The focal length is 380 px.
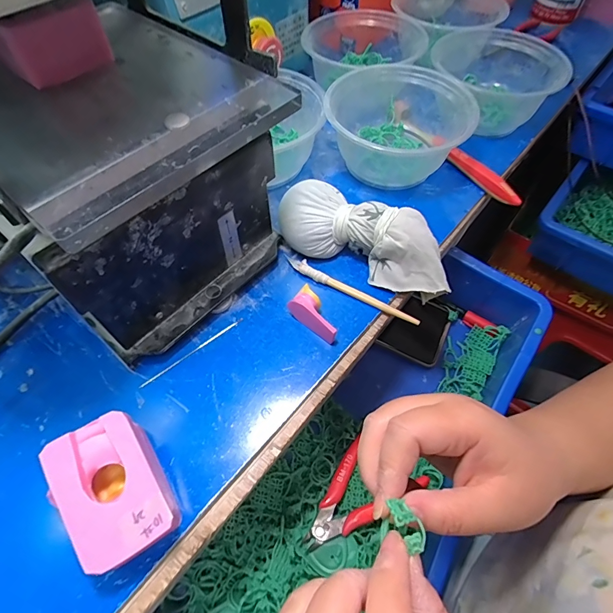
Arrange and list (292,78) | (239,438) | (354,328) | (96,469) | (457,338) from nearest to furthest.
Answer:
(96,469) < (239,438) < (354,328) < (292,78) < (457,338)

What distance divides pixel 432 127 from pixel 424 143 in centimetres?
1.7

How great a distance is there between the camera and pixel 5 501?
23.1 centimetres

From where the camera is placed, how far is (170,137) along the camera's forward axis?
0.18 meters

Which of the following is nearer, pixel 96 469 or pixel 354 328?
pixel 96 469

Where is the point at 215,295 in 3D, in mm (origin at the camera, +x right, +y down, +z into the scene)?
(-70, -9, 294)

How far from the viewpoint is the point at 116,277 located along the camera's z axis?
218 millimetres

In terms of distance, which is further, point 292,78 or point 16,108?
point 292,78

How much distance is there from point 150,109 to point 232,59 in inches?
2.29

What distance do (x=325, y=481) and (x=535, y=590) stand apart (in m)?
0.18

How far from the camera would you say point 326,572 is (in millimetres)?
310

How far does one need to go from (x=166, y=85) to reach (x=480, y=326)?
389 mm

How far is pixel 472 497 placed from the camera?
18.0 cm

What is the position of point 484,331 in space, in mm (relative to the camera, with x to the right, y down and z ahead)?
(203, 29, 434)

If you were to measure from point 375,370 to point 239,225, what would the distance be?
22.8 cm

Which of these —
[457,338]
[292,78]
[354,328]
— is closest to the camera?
[354,328]

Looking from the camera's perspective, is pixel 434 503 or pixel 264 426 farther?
pixel 264 426

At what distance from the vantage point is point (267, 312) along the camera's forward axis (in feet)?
0.99

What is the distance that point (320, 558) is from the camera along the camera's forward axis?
0.32 meters

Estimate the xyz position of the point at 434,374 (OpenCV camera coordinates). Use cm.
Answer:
(14.3, 7.6, 42.4)

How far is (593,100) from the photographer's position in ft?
1.66

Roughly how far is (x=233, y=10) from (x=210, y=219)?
114mm

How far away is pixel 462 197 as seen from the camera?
0.37m
